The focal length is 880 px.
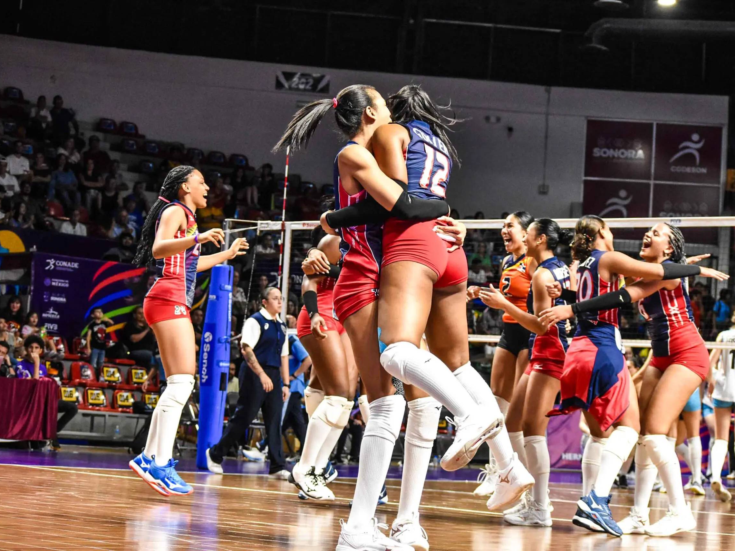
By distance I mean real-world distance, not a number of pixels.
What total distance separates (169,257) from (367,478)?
10.0 ft

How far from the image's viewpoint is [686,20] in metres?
20.5

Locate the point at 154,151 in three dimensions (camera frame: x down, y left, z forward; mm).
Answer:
(-2869, 4932, 20474)

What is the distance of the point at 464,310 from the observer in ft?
13.9

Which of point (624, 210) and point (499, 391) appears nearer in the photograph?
point (499, 391)

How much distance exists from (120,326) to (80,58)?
913cm

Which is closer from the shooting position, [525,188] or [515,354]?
[515,354]

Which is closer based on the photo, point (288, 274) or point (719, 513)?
point (719, 513)

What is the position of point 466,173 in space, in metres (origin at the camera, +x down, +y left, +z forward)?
(-2.70, -2.61, 23.34)

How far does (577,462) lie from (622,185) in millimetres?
10838

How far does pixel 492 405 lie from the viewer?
403 centimetres

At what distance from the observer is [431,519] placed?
560 cm

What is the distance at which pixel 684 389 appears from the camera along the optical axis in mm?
5953

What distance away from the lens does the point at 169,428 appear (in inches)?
236

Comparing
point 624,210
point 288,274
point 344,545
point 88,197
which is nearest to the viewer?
point 344,545

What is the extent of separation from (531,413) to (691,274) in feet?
4.65

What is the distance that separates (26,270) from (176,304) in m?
8.82

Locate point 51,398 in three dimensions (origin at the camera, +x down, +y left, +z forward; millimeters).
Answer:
(1522, 3896, 10886)

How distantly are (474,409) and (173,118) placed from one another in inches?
749

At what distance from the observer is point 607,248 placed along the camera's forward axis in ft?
20.7

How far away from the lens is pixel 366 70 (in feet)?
74.0

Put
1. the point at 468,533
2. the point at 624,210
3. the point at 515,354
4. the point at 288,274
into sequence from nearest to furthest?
the point at 468,533
the point at 515,354
the point at 288,274
the point at 624,210

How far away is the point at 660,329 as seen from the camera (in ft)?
20.1
